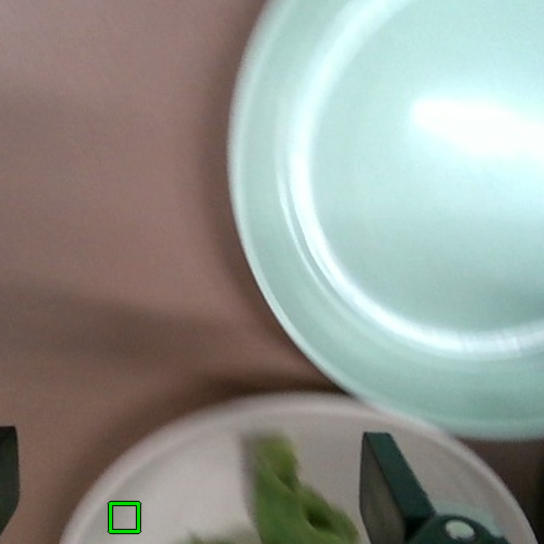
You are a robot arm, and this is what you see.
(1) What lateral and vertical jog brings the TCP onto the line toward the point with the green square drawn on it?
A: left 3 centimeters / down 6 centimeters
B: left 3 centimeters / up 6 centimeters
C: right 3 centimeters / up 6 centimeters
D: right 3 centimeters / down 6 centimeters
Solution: A
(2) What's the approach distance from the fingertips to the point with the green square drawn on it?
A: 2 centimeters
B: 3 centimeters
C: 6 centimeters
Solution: C
